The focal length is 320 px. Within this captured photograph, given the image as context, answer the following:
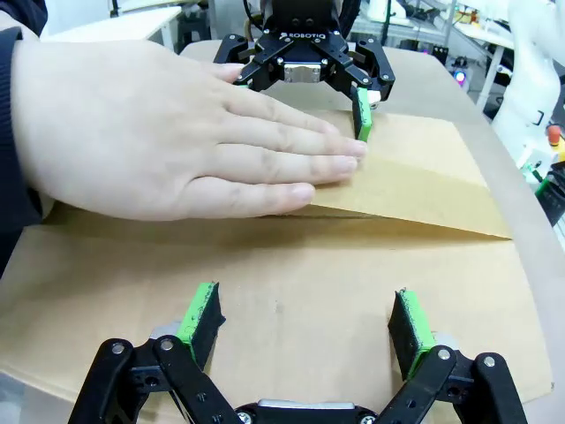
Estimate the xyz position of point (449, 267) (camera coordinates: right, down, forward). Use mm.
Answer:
(90, 27, 154)

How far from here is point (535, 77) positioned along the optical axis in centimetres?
41.7

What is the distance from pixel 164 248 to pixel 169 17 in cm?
117.8

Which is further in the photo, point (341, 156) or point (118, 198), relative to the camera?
point (341, 156)

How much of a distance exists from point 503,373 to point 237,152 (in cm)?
14.3

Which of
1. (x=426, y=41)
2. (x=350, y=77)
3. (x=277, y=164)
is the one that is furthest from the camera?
(x=426, y=41)

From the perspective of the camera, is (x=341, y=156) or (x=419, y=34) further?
(x=419, y=34)

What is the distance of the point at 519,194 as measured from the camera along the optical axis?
0.34 metres

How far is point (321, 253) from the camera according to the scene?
0.16m

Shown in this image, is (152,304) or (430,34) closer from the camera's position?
(152,304)

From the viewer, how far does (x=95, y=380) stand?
2.82 inches

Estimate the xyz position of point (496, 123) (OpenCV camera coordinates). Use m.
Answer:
(0.455, -0.198, 0.553)

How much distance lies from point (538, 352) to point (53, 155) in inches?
9.70

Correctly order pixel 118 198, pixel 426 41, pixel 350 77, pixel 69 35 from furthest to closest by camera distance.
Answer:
pixel 426 41, pixel 69 35, pixel 350 77, pixel 118 198

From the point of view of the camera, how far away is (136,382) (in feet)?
0.28

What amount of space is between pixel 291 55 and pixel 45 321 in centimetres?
25.6

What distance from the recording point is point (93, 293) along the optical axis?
0.15 m

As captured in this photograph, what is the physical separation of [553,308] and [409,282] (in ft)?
0.81

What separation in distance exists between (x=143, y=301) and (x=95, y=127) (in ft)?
0.28

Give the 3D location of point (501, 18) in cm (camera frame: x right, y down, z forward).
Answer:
(116.4, -105.3, 116.5)

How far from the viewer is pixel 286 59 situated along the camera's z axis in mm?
238

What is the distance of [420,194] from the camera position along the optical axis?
19.4 centimetres

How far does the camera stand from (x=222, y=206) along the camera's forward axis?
0.15m
